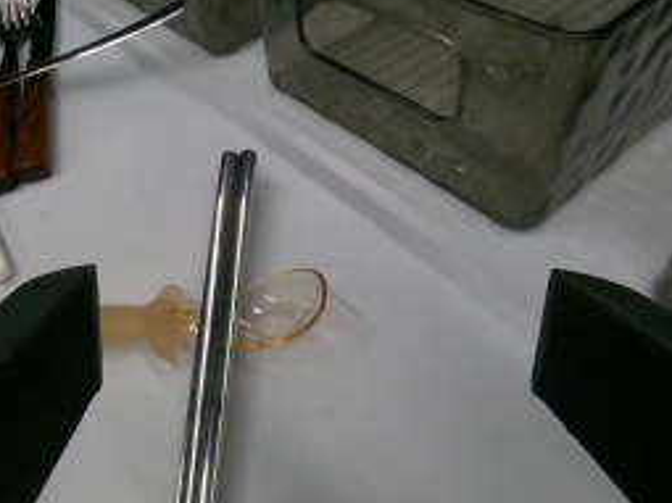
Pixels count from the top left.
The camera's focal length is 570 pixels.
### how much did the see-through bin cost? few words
Can't tell from the photo

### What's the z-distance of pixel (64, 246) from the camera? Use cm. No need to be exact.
Pixel (64, 246) sits about 22cm away.

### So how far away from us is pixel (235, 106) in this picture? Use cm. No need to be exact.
I'd say 27cm.

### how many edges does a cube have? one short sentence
A cube has 12 edges.

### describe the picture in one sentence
A pair of shiny metal chopsticks lies across a translucent amber spoon on a white surface, with dark see-through bins behind, some wooden-handled cutlery at top left and black gripper fingers at both sides.

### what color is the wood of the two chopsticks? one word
Metal

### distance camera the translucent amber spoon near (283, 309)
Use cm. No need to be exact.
Close to 19cm.

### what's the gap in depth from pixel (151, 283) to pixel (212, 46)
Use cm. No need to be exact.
Something like 10cm.

